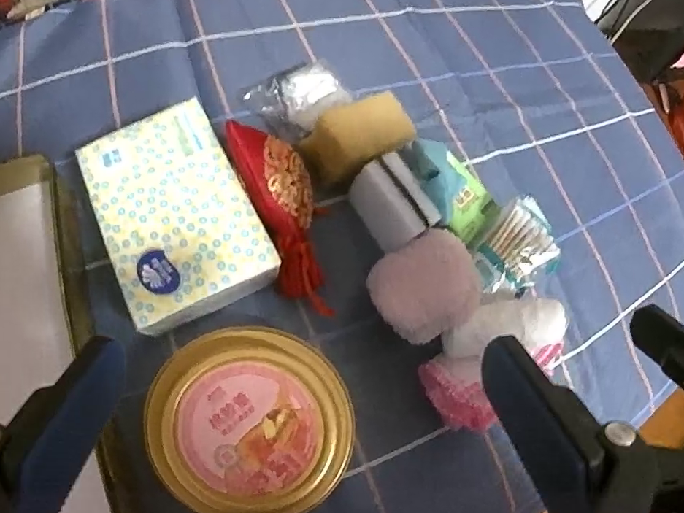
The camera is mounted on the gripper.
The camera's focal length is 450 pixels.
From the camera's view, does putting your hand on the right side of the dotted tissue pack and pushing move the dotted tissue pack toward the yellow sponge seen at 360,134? no
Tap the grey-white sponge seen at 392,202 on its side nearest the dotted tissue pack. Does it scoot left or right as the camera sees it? right
